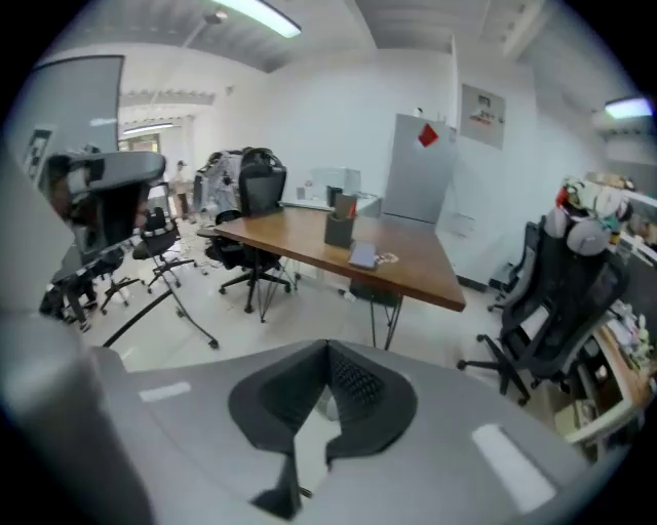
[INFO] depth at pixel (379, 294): 4 feet.
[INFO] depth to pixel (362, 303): 4 feet.
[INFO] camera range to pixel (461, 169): 4 feet.
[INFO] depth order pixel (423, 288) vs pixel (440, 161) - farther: Pixel (440, 161).
